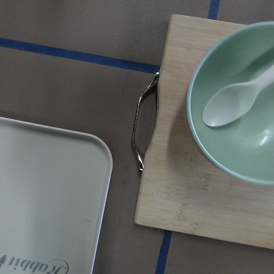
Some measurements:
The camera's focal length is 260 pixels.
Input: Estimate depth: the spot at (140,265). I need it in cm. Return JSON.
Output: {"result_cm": 31.9}
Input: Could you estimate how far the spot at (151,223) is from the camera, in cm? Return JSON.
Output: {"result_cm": 30.4}
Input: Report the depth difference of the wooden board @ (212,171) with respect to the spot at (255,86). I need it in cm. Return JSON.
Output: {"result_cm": 5.4}
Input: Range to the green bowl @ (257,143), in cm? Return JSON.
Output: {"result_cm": 27.6}
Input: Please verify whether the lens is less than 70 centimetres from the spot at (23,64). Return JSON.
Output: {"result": true}
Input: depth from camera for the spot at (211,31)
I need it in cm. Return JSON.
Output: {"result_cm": 29.4}
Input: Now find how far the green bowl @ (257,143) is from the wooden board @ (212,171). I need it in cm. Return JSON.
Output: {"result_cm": 5.6}
